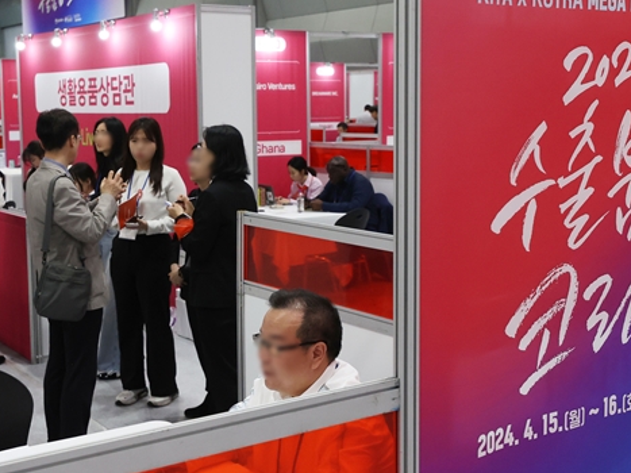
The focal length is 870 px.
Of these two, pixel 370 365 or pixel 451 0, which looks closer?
pixel 451 0

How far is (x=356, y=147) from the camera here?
9.20 metres

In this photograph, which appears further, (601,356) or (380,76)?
(380,76)

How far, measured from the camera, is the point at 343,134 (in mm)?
12647

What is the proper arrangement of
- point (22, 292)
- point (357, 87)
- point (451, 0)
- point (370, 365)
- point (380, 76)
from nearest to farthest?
point (451, 0)
point (370, 365)
point (22, 292)
point (380, 76)
point (357, 87)

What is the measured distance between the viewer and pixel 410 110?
1552 millimetres

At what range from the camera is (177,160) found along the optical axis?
238 inches

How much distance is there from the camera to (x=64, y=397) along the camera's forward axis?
3628 mm

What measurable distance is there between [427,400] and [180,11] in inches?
190

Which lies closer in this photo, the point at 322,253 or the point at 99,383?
the point at 322,253

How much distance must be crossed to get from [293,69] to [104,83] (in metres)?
3.04

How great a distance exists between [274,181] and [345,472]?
7674 mm

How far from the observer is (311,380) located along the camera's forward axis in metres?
2.09

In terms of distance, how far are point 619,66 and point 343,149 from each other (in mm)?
7713

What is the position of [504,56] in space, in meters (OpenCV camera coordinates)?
(0.35, -0.34, 1.66)

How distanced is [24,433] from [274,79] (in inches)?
283

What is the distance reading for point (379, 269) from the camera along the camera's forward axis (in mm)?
2815

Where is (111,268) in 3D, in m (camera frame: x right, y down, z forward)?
(-1.06, 0.17, 4.47)

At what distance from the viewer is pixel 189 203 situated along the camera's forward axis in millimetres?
3769

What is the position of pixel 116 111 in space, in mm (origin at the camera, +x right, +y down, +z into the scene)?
(-1567, -986, 6754)

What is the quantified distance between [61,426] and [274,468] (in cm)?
240

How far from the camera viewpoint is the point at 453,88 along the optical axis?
160 cm

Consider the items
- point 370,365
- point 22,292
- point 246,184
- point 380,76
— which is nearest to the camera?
point 370,365
